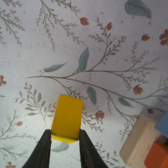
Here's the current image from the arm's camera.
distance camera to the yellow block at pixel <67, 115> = 9.9 cm
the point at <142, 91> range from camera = 13.0 cm
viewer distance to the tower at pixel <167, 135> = 11.1 cm
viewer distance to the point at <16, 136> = 11.1 cm
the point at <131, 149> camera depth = 12.8 cm
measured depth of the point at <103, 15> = 10.6 cm
